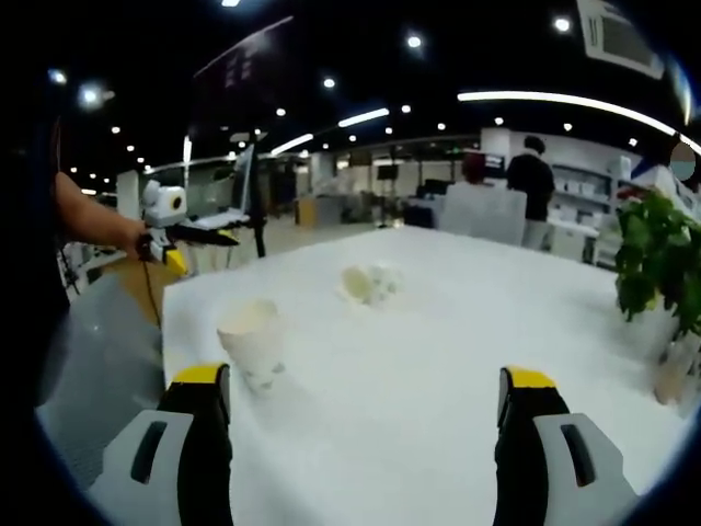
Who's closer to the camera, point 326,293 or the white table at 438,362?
The white table at 438,362
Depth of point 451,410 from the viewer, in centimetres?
About 20.8cm
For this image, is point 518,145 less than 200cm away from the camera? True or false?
False
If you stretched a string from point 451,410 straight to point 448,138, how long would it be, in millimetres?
About 5844mm
